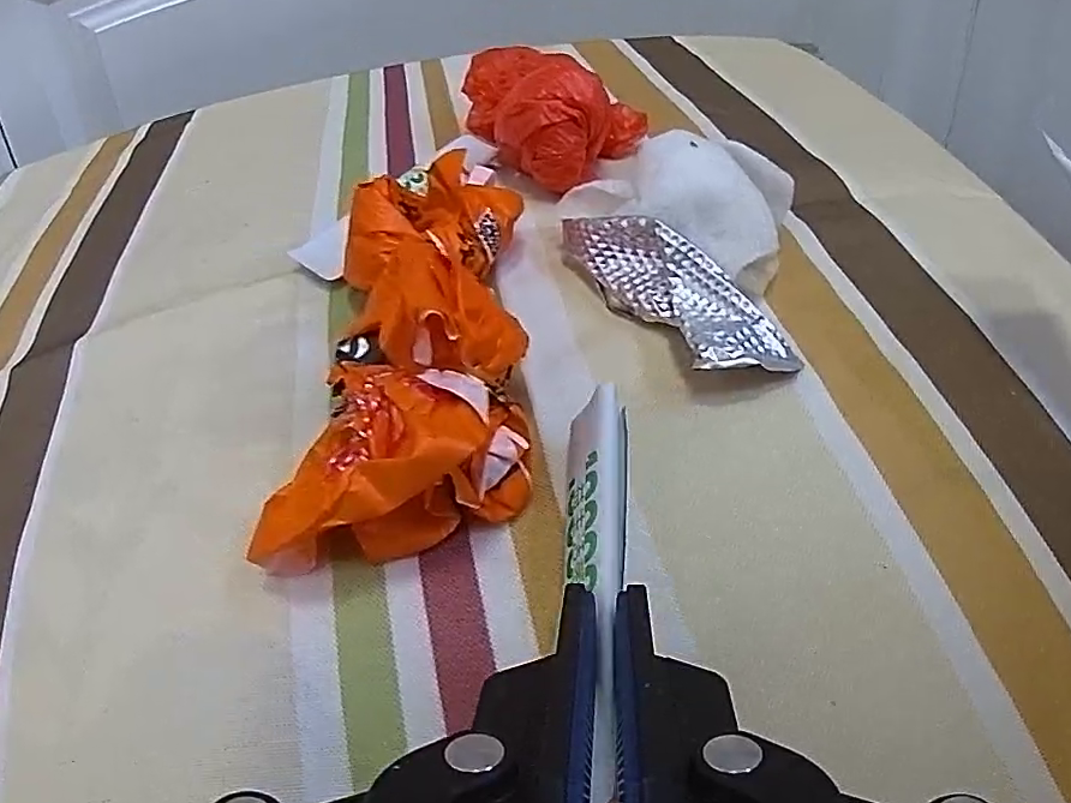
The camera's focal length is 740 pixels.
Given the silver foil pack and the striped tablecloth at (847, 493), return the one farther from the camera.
silver foil pack
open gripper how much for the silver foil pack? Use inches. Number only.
0.9
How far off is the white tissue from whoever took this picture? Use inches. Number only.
8.1
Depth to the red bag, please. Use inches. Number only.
9.1
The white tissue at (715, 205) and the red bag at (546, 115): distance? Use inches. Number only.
2.8
